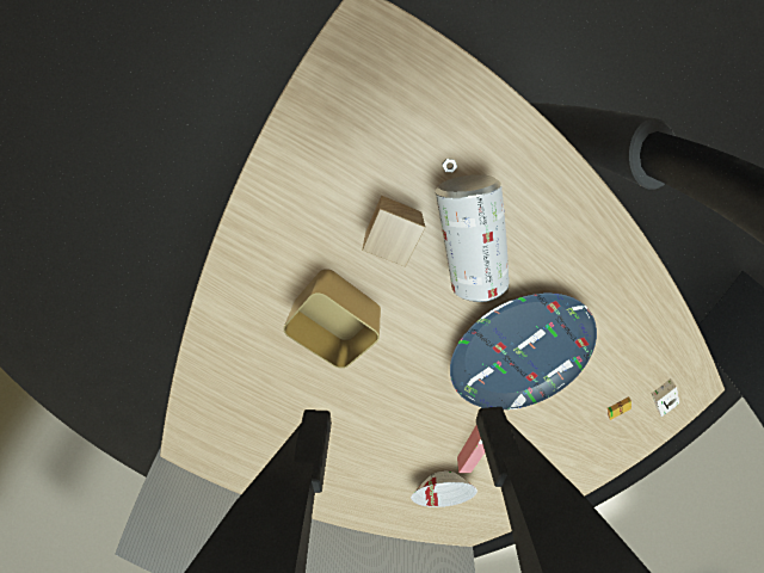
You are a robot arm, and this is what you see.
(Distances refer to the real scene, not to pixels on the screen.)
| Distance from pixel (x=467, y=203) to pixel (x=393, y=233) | 8 centimeters |
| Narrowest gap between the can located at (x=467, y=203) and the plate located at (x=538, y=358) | 4 centimeters |
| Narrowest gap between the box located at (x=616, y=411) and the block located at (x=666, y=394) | 6 centimeters |
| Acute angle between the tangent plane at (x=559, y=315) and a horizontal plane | 0° |
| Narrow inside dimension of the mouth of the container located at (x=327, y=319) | 8 centimeters |
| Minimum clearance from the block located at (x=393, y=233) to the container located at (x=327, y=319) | 6 centimeters |
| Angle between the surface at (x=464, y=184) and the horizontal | 90° |
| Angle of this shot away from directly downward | 31° |
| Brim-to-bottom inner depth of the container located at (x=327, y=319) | 5 centimeters |
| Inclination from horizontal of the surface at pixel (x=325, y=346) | 90° |
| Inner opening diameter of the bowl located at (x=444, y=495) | 14 centimeters |
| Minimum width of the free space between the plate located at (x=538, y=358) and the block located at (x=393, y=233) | 13 centimeters |
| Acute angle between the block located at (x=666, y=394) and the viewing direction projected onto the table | 48° |
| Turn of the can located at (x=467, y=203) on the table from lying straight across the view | 76° |
